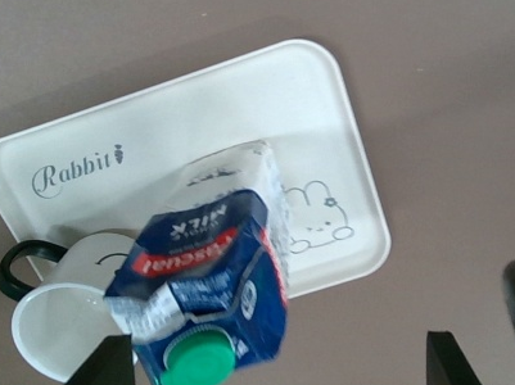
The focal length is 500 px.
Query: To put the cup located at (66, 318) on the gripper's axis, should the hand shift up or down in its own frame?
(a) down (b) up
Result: a
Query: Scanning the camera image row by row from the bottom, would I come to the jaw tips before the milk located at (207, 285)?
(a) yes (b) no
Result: a
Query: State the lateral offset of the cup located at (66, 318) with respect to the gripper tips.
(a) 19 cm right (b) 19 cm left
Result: b
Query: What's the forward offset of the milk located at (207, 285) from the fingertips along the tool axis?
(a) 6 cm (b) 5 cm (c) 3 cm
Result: a
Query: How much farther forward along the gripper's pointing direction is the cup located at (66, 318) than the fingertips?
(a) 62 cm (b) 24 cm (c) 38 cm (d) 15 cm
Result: b
